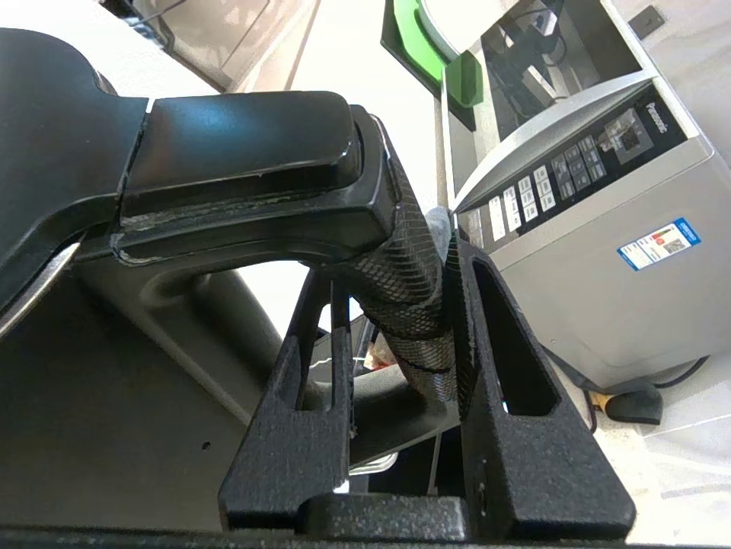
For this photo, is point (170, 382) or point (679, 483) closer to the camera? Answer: point (170, 382)
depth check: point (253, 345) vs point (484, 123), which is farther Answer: I'd go with point (484, 123).
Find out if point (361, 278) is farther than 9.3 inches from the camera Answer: No
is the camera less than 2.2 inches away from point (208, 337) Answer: No
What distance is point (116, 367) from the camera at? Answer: It's about 3.5 inches away.
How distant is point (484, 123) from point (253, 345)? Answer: About 25.6 inches.
